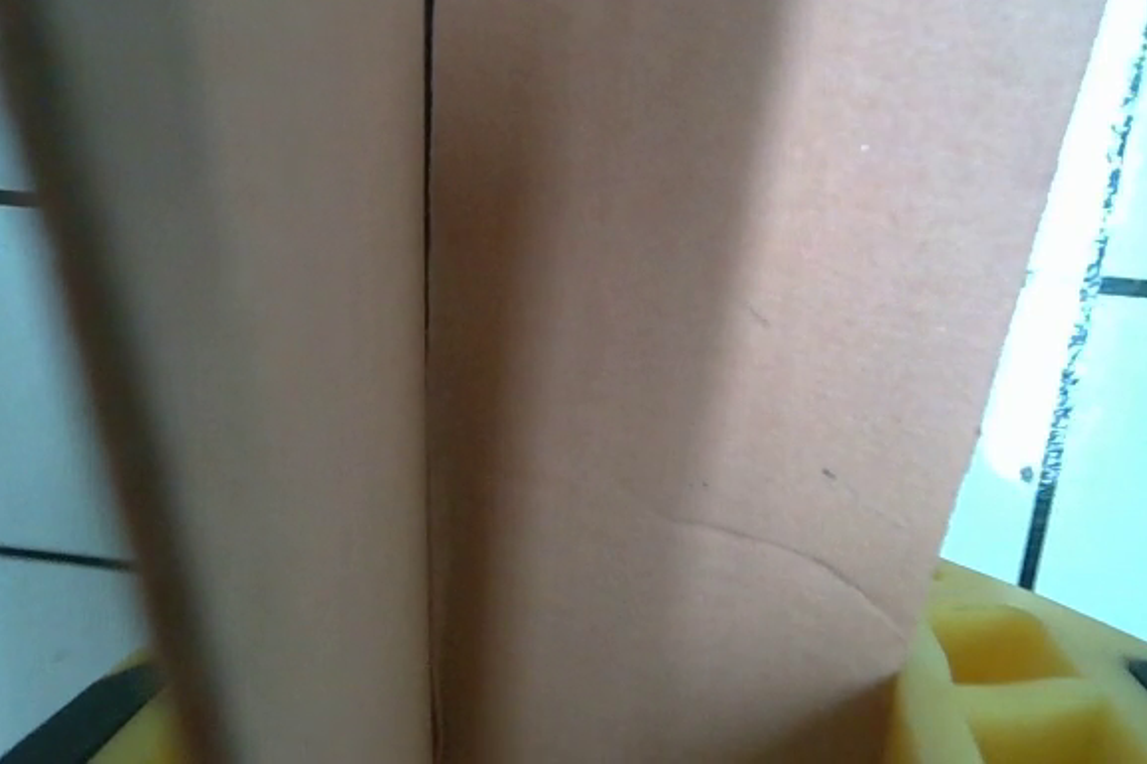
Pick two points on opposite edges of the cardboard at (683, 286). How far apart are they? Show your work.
Real size ≈ 4.1 cm
Edge pixels: (431, 286), (1019, 286)
Size in pixels = 1019 − 431 = 588 px
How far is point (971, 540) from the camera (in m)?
0.183
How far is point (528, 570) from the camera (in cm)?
6.2
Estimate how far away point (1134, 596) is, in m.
0.182
